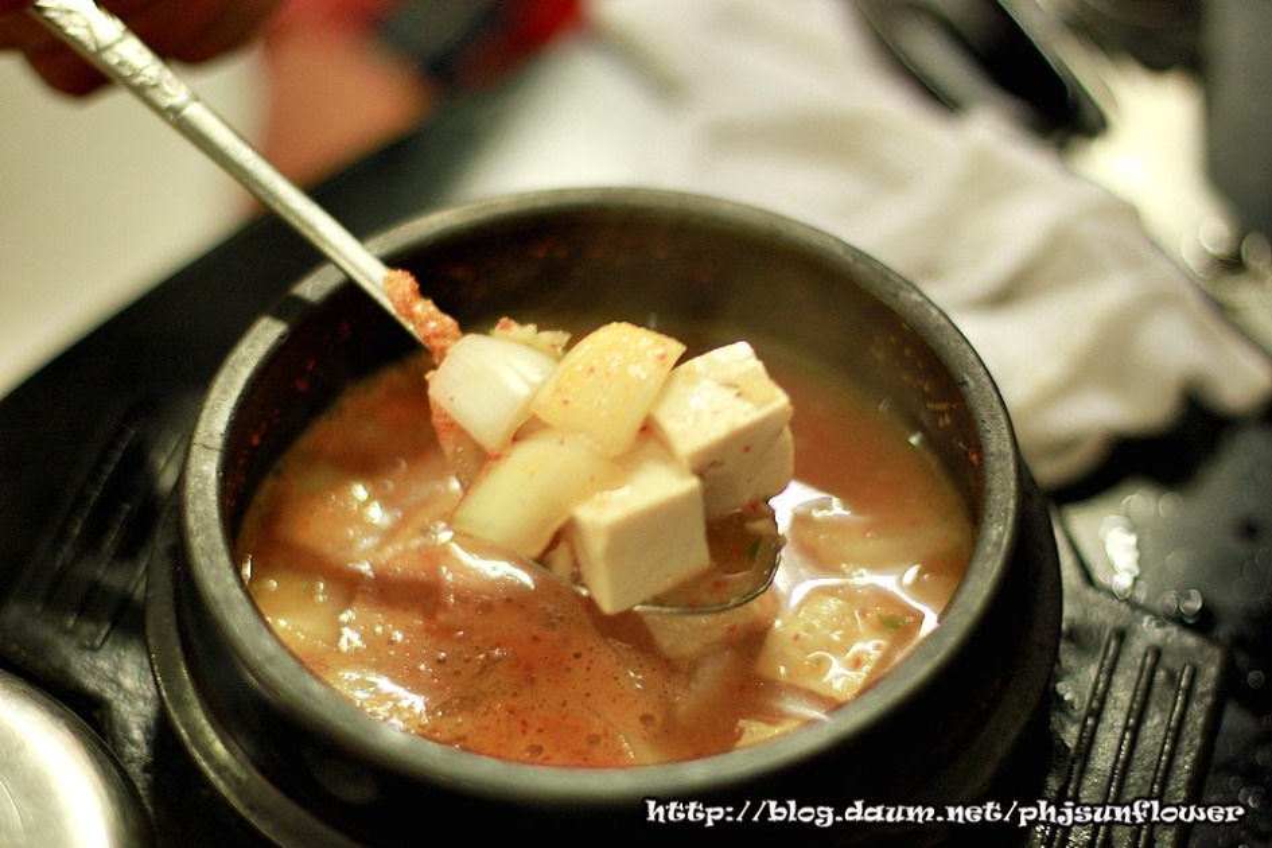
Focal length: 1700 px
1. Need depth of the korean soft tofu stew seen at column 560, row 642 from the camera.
Estimated at 0.341 m.
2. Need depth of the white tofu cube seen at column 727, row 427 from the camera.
Estimated at 0.312 m.
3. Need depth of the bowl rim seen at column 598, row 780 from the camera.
Estimated at 0.279 m.
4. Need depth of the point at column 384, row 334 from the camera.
Estimated at 0.391 m.
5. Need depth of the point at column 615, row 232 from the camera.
Estimated at 0.389 m.
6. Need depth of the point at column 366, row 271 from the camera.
Estimated at 0.354 m.
